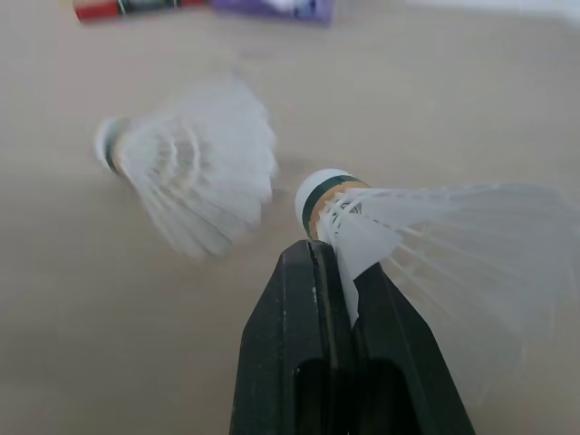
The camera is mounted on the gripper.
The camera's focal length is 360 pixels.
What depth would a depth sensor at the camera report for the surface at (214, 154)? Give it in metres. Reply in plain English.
The surface at (214, 154) sits about 0.145 metres away.

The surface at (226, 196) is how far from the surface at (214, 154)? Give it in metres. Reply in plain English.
It comes to 0.020 metres.

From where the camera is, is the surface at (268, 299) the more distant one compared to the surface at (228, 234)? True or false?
false

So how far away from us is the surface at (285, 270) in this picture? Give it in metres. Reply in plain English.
Looks like 0.073 metres.

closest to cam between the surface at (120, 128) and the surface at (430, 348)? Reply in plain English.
It's the surface at (430, 348).

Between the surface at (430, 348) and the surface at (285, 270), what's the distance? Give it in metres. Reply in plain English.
That's roughly 0.030 metres.

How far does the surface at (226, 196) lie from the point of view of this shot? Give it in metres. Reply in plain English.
0.138 metres, roughly.

